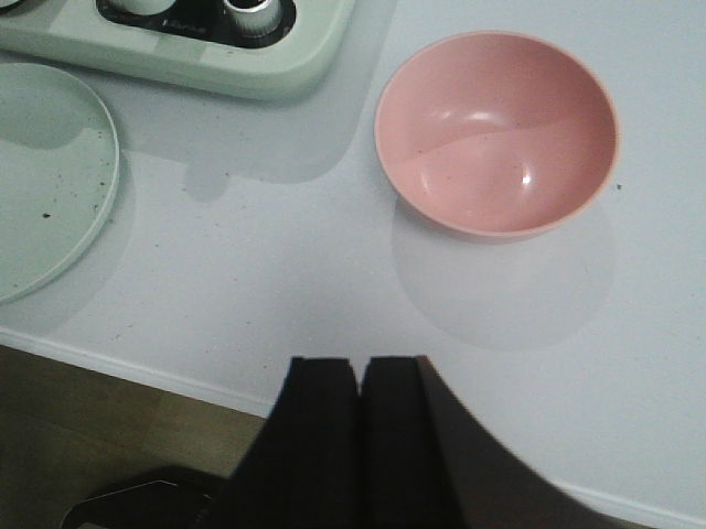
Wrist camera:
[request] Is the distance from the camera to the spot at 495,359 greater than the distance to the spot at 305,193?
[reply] no
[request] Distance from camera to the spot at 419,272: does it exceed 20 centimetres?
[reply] yes
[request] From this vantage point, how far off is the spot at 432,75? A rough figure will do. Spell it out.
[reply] thirty-five centimetres
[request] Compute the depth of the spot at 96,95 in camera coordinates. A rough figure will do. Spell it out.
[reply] thirty-eight centimetres
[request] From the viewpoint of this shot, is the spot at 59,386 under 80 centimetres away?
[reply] no
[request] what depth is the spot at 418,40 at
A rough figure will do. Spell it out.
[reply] forty-one centimetres
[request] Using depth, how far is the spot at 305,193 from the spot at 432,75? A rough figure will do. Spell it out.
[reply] eleven centimetres
